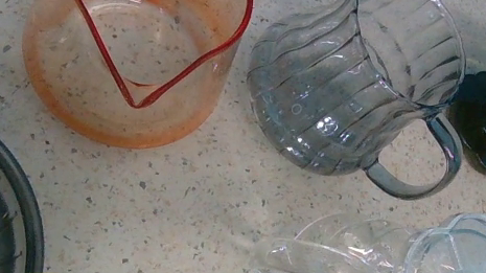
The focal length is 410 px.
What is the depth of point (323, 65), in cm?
20.5
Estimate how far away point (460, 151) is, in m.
0.214
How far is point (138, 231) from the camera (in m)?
0.212
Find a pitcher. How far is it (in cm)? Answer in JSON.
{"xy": [344, 72], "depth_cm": 19.7}
